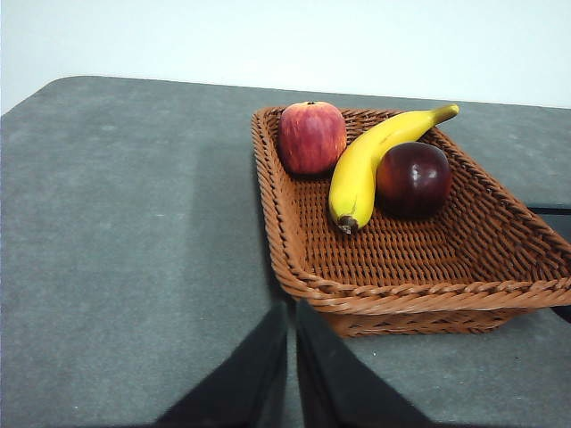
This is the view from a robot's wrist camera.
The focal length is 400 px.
How wide do my fingers need to spread to hold the dark maroon fruit seen at (412, 178)?
[a] 3.1 centimeters [b] 6.2 centimeters
Answer:
[b] 6.2 centimeters
how wide would u say the red apple seen at (311, 135) is
[a] 6.5 centimeters [b] 12.8 centimeters
Answer:
[a] 6.5 centimeters
Tell me the distance from the viewpoint to the banana seen at (370, 160).
[a] 91.5 centimeters [b] 36.7 centimeters [c] 58.0 centimeters
Answer:
[b] 36.7 centimeters
